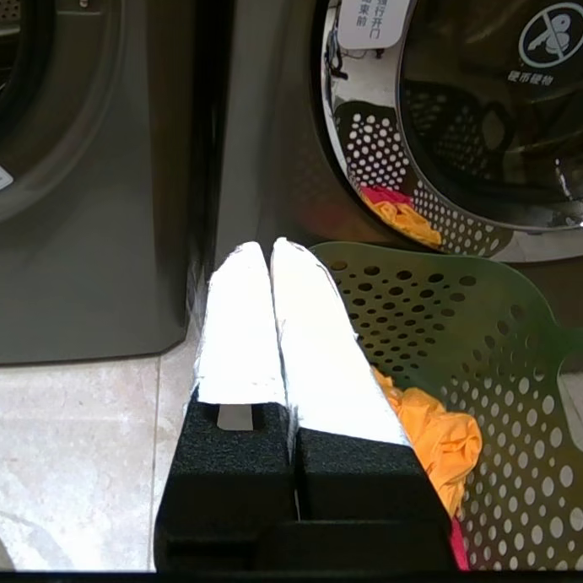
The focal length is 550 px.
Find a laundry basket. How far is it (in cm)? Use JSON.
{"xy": [459, 331], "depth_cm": 70.5}
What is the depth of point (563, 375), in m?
0.581
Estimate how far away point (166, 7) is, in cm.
46.1
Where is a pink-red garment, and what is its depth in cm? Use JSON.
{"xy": [376, 193], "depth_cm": 56.2}
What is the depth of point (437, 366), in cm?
75.5
